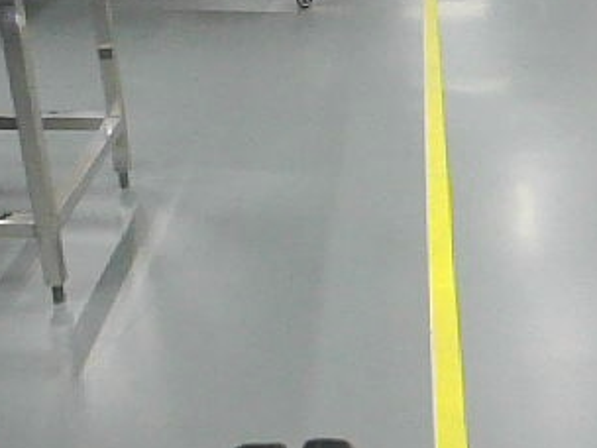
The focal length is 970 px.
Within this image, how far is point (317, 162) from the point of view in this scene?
8.668 feet

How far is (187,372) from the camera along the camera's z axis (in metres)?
1.797

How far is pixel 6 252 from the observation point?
2.228 metres

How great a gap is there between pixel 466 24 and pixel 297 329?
2.165m

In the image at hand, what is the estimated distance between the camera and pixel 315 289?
6.747ft

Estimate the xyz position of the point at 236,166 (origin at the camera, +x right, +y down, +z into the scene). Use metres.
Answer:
(-0.168, -0.156, 2.627)

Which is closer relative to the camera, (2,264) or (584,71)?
(2,264)

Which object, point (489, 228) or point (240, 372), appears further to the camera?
point (489, 228)

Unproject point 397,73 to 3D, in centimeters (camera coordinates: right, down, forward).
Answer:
(33.0, -50.0, 327.1)

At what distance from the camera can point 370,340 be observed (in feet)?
6.177

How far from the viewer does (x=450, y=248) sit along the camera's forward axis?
2202mm

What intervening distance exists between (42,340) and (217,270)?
1.369 ft

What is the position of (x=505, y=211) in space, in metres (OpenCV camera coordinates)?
(0.503, -0.030, 2.366)

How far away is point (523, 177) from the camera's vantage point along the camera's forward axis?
2533mm

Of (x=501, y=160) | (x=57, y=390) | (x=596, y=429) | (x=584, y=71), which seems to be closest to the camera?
(x=596, y=429)

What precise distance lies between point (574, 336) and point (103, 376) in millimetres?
905

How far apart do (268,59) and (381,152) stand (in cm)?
87.9

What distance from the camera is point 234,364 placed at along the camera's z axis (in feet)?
5.967

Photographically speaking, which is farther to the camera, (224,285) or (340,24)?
(340,24)

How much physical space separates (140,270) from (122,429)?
1.792 feet

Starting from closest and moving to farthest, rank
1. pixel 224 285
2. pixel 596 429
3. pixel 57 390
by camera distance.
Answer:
pixel 596 429
pixel 57 390
pixel 224 285

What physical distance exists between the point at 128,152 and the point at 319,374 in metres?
1.001

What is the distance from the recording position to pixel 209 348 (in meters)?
1.866
